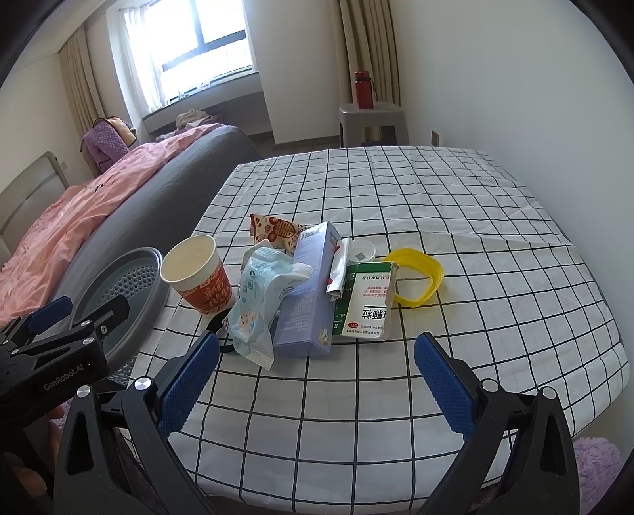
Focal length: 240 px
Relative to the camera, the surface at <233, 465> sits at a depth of 0.15 m.
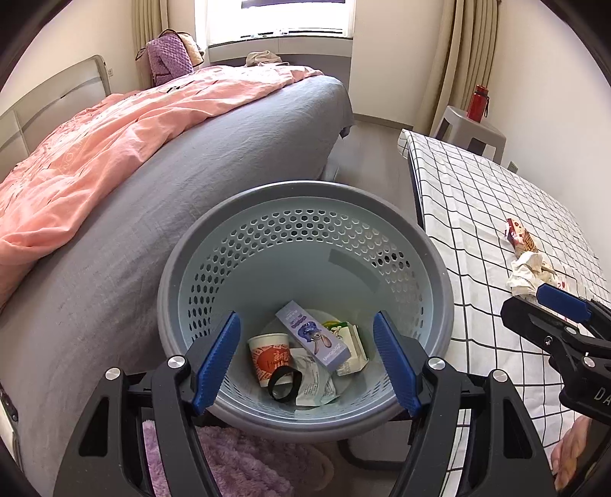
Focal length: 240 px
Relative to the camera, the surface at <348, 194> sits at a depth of 0.27 m.
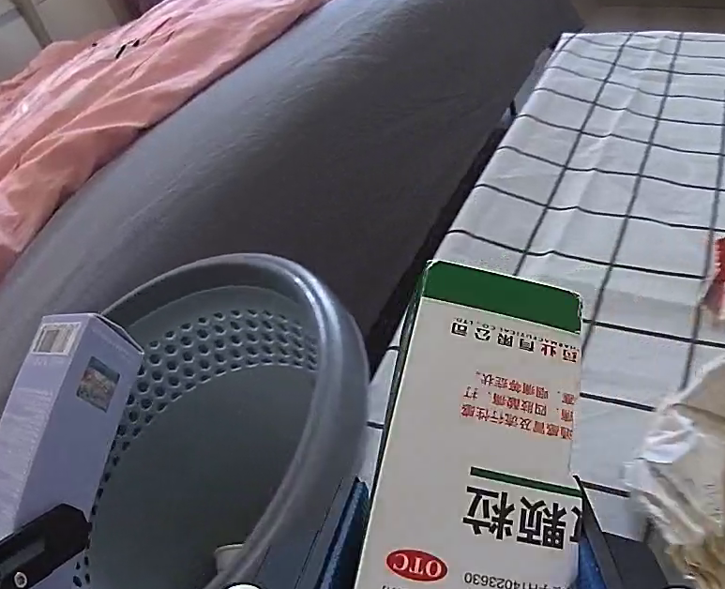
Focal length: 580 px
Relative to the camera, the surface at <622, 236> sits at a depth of 0.28 m.
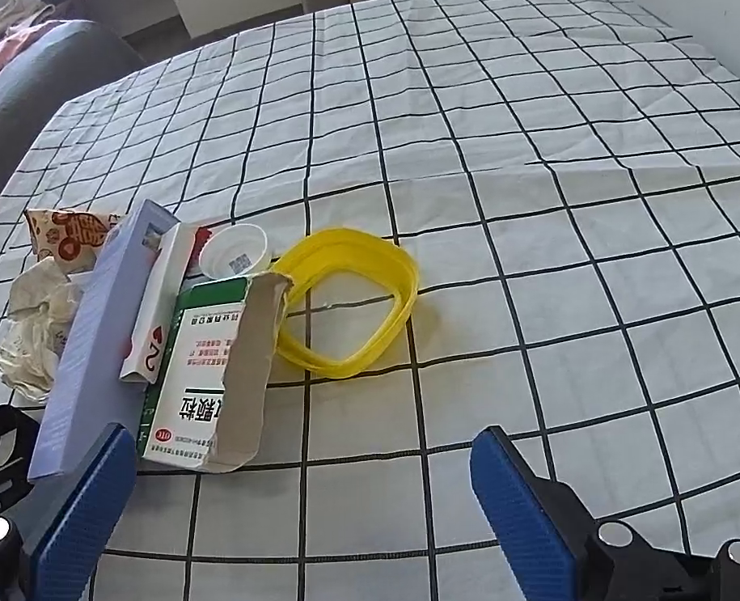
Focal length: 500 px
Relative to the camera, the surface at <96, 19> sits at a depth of 1.92 m.
